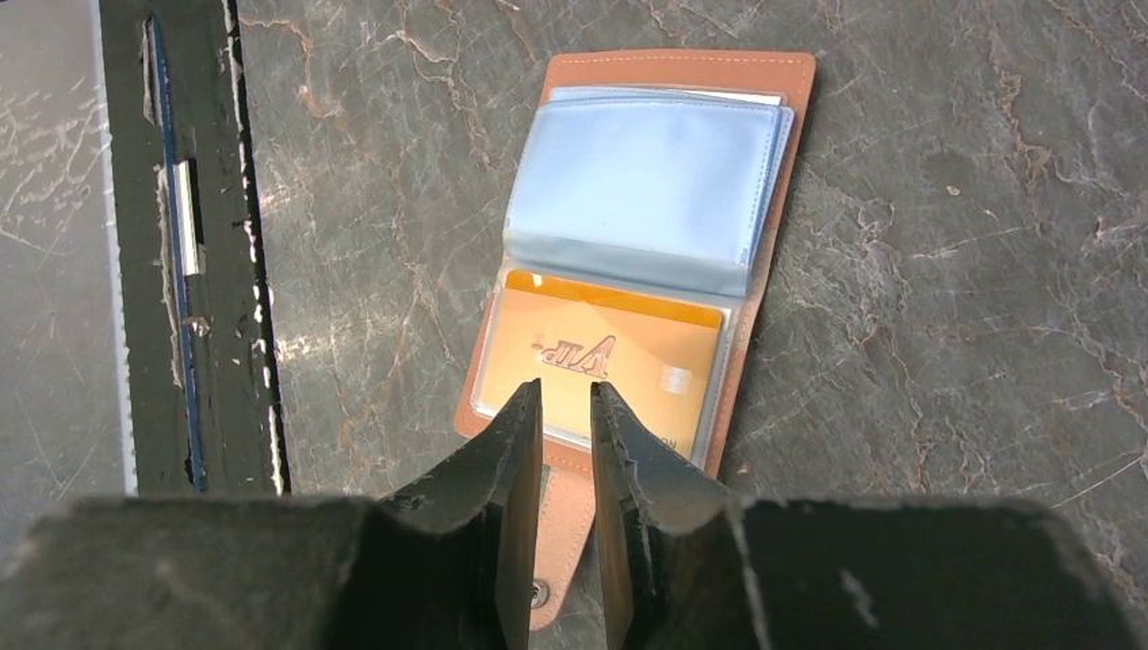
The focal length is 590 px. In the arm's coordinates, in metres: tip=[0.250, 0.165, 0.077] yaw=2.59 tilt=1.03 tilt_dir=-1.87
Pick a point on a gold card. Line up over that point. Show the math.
Gold card: at (580, 332)
Where the gripper would land: (643, 388)
Gap right in the picture: about -0.020 m
Gap up in the picture: about 0.021 m
Picture right, in the arm's axes = (cos(yaw), sin(yaw)) = (cos(2.59), sin(2.59)) = (-0.852, 0.524)
Picture up, in the arm's axes = (-sin(yaw), cos(yaw)) = (-0.524, -0.852)
Move = gap right * picture right + gap up * picture up = -0.020 * (-0.852, 0.524) + 0.021 * (-0.524, -0.852) = (0.006, -0.028) m
Goal = tip + move = (0.250, 0.165) + (0.006, -0.028) = (0.256, 0.137) m
Length of the move = sqrt(0.006^2 + (-0.028)^2) = 0.029 m
Lined up already (within 0.02 m)? 0.029 >= 0.02, so no
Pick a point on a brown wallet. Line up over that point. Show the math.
Brown wallet: at (775, 73)
Where the gripper would land: (643, 388)
Gap right in the picture: about 0.050 m
Gap up in the picture: about 0.105 m
Picture right, in the arm's axes = (cos(yaw), sin(yaw)) = (cos(2.59), sin(2.59)) = (-0.852, 0.524)
Picture up, in the arm's axes = (-sin(yaw), cos(yaw)) = (-0.524, -0.852)
Move = gap right * picture right + gap up * picture up = 0.050 * (-0.852, 0.524) + 0.105 * (-0.524, -0.852) = (-0.098, -0.063) m
Goal = tip + move = (0.250, 0.165) + (-0.098, -0.063) = (0.152, 0.102) m
Length of the move = sqrt((-0.098)^2 + (-0.063)^2) = 0.117 m
Lined up already (within 0.02 m)? 0.117 >= 0.02, so no
